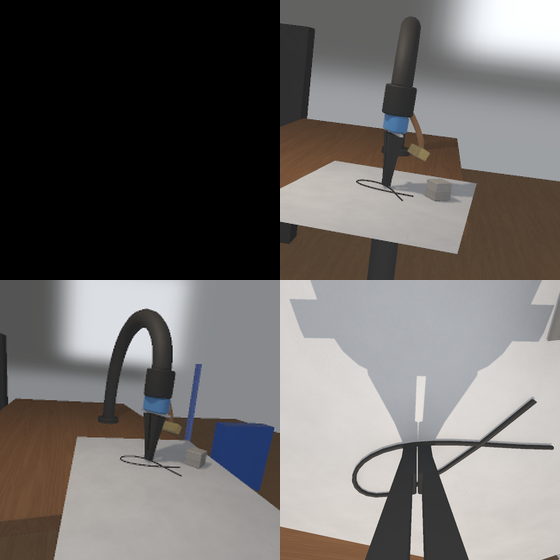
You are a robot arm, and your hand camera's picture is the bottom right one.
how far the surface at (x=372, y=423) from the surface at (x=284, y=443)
~7.1 cm.

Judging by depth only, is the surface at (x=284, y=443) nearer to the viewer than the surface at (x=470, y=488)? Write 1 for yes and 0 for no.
1

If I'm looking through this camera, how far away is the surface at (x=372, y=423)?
~8.6 cm.

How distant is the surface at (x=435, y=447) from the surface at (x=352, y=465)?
~7.1 cm.

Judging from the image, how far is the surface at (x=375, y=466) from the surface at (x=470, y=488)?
~9.5 cm.

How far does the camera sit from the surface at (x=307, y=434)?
~9.0 cm.

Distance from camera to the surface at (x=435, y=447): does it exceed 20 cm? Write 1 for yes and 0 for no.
0

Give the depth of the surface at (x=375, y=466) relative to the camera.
~10.6 cm.

